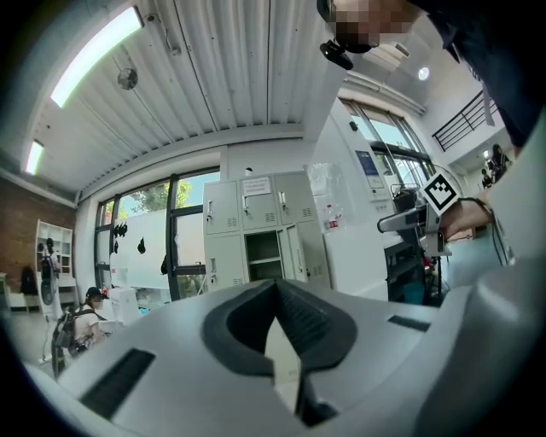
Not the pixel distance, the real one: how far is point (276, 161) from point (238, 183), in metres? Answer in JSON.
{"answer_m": 0.81}
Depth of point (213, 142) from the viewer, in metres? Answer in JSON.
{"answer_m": 1.55}
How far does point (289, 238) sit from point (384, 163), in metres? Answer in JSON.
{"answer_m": 2.96}
